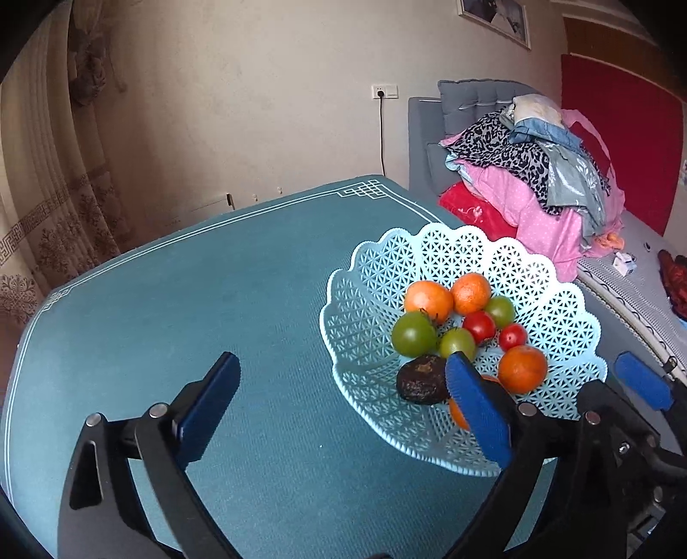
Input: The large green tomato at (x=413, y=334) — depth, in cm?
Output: Roughly 17.7 cm.
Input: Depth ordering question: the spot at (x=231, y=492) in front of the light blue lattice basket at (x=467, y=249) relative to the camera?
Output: Yes.
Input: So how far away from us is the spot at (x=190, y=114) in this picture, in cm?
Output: Roughly 92.9 cm.
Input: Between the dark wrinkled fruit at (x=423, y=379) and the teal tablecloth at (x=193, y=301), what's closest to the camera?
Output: The dark wrinkled fruit.
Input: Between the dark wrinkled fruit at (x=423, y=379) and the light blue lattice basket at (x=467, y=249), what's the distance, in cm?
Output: Roughly 14.7 cm.
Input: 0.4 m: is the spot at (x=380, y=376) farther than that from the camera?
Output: No.
